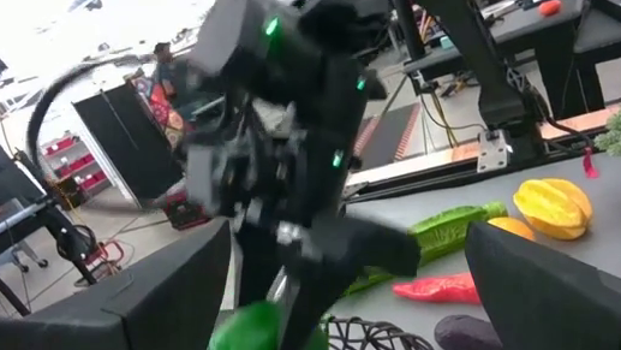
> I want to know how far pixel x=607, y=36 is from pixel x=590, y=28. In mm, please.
112
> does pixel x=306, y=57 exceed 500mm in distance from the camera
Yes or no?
No.
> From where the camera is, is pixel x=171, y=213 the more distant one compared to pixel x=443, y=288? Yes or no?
Yes.
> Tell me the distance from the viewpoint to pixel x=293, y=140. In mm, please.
267
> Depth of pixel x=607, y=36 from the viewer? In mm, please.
848
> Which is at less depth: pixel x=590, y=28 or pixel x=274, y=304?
pixel x=274, y=304
